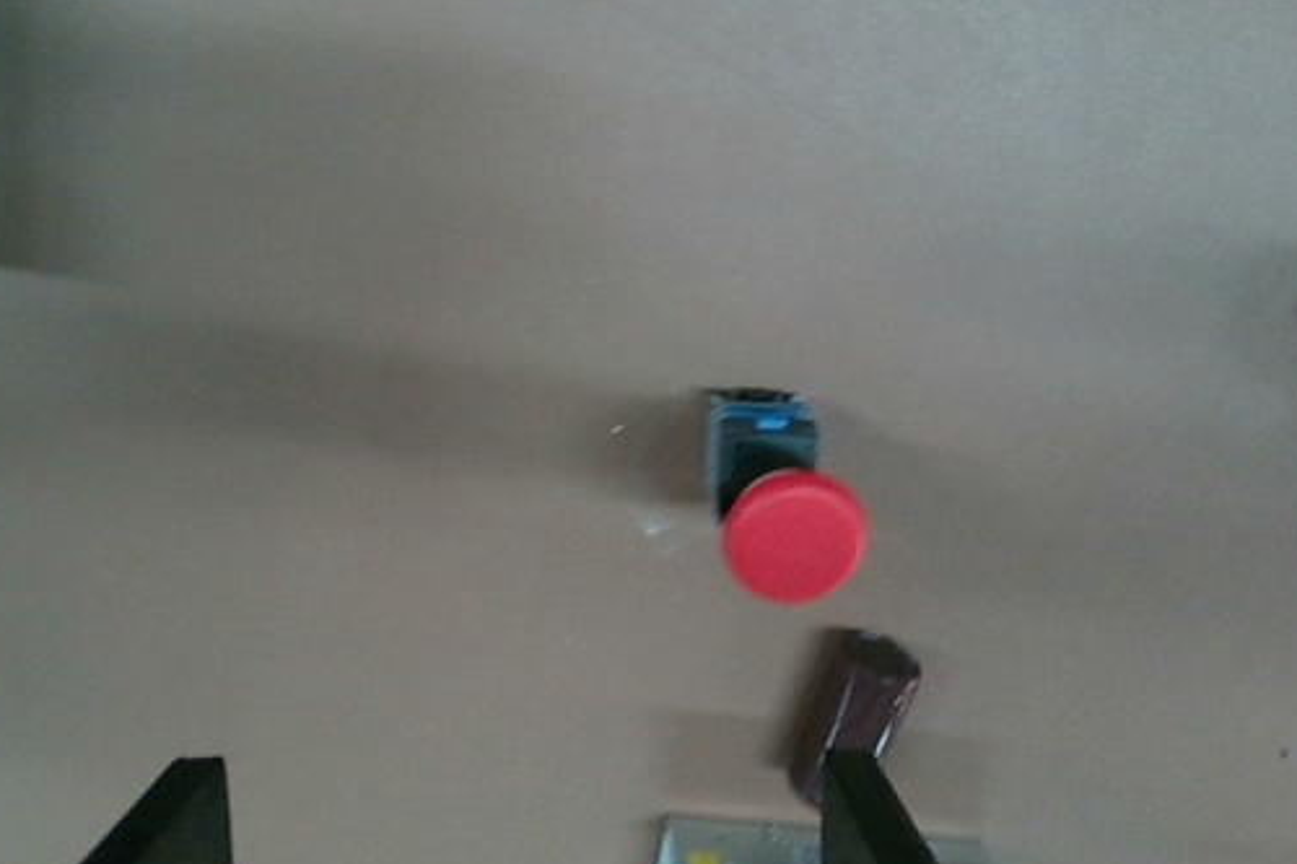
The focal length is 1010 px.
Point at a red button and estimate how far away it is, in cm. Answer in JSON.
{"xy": [797, 533], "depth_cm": 26.7}
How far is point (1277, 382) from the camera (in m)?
0.335
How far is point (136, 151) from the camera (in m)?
0.302
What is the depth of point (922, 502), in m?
0.347
